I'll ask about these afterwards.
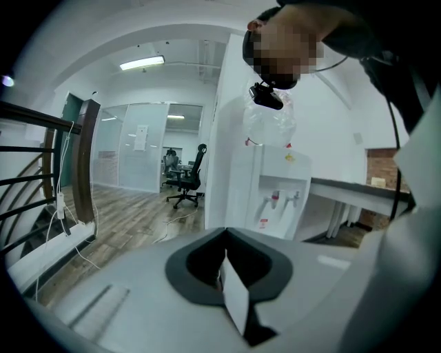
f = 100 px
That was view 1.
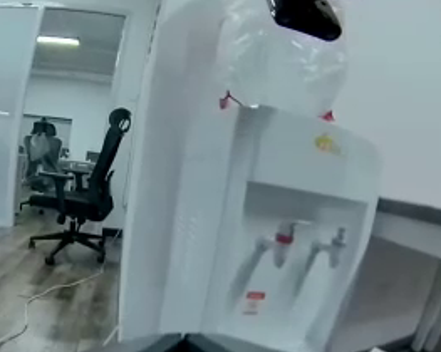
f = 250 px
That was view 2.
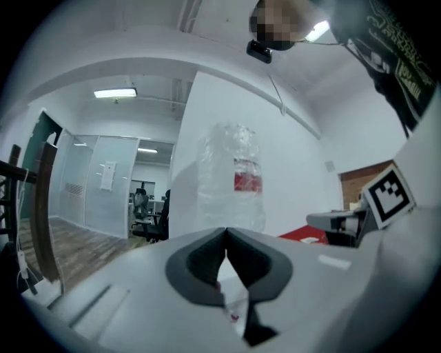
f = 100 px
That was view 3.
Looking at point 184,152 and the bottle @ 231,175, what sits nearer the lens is the bottle @ 231,175.
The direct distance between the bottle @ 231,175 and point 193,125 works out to 1.5 feet.
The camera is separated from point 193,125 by 1.9 feet.
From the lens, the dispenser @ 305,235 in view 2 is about 1.3 feet away.
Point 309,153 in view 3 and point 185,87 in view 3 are 8.4 feet apart.
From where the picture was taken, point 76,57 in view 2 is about 8.1 feet away.
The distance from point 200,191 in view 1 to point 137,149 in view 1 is 6.1 feet.
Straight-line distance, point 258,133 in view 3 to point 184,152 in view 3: 1.9 feet.
